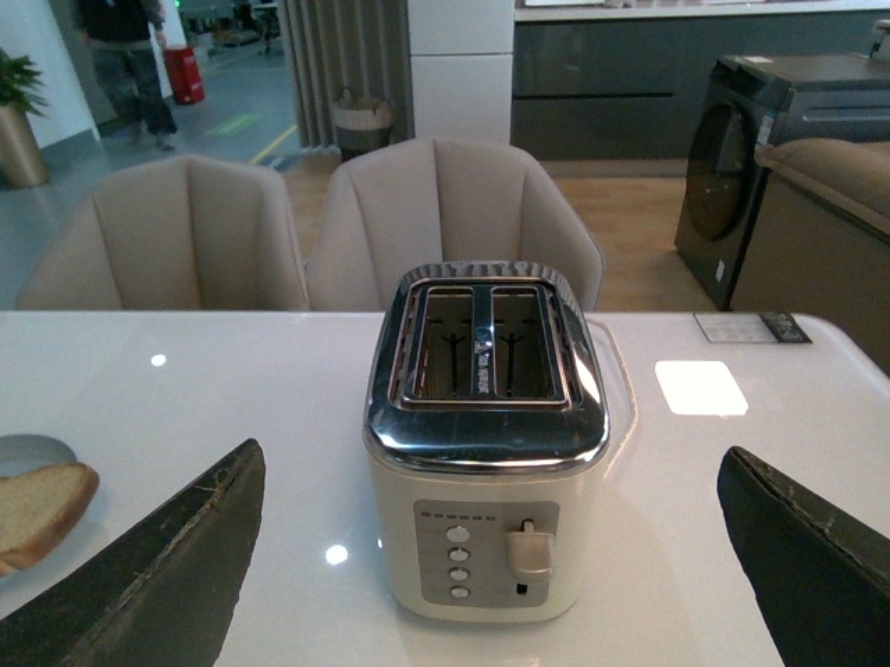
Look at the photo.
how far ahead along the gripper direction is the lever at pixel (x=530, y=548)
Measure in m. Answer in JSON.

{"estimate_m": 0.147}

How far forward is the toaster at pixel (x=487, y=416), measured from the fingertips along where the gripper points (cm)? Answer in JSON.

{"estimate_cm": 18.5}

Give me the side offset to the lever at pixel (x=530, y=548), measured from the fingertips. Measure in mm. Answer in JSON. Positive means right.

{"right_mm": 42}

